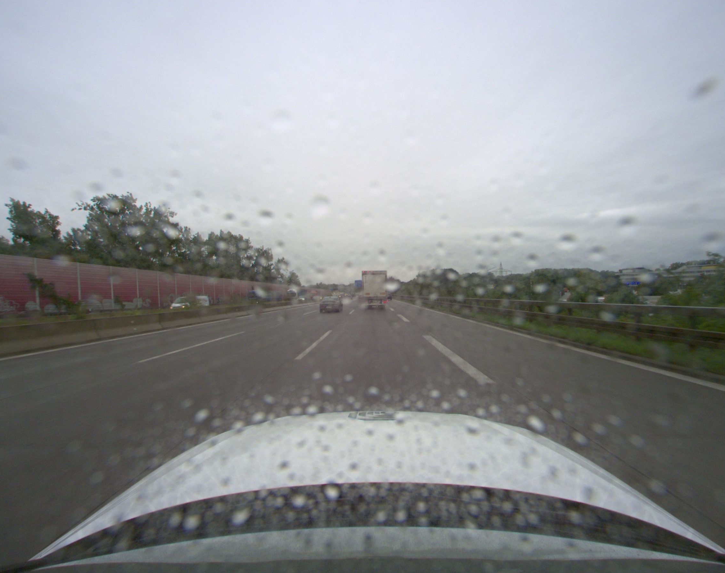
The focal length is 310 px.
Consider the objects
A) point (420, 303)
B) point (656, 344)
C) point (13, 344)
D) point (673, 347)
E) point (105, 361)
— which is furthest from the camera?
point (420, 303)

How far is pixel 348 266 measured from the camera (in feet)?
102

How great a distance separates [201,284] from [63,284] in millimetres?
25361

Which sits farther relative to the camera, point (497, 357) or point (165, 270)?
point (165, 270)

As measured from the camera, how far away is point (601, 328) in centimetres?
835

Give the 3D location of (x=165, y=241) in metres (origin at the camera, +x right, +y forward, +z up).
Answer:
(-44.88, 72.21, 9.99)

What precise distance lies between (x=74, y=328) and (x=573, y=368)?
15.2 metres

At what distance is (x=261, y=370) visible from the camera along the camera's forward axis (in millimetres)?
6584

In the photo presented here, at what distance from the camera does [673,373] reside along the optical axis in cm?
549

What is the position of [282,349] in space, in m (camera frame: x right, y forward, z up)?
(-2.31, 9.08, -1.81)

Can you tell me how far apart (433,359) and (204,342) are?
8.12 metres

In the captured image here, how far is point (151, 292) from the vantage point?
4461 centimetres

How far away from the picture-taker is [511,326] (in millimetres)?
12929

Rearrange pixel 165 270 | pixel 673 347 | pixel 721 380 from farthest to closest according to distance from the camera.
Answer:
pixel 165 270 → pixel 673 347 → pixel 721 380

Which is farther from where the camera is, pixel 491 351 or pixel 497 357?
pixel 491 351

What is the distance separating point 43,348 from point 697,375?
654 inches

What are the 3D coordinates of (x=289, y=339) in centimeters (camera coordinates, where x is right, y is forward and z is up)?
(-257, 1102, -186)

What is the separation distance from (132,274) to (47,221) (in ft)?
207

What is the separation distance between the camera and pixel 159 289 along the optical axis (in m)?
46.4

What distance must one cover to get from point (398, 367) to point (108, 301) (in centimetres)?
4368

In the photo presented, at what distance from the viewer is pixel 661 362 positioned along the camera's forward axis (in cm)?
612

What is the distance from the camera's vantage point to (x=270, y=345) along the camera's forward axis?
32.8 feet
